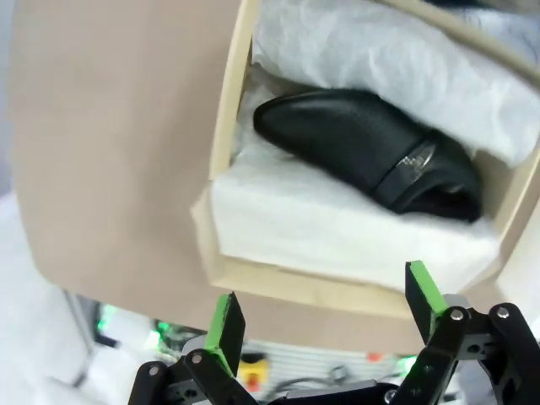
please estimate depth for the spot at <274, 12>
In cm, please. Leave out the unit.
23.9
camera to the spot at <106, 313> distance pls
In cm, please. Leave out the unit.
68.7
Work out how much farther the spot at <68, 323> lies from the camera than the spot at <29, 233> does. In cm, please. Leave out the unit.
122.3
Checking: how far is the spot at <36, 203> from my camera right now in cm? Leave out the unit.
45.9
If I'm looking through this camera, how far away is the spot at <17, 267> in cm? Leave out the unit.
126.7
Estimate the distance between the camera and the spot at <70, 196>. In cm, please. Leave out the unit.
44.3
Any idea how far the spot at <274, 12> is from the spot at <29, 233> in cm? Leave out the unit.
61.2
